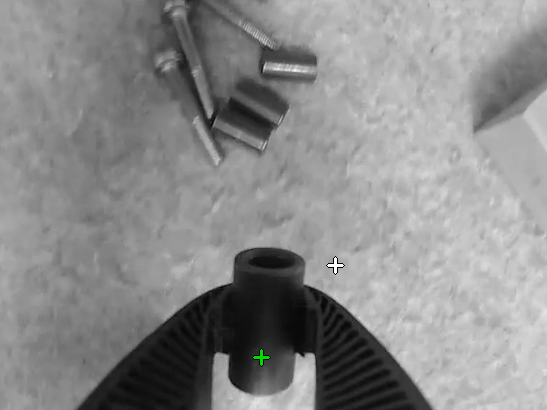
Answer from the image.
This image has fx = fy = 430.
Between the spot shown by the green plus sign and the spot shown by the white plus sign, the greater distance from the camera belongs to the spot shown by the white plus sign.
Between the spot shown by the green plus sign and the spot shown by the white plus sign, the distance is 7 inches.
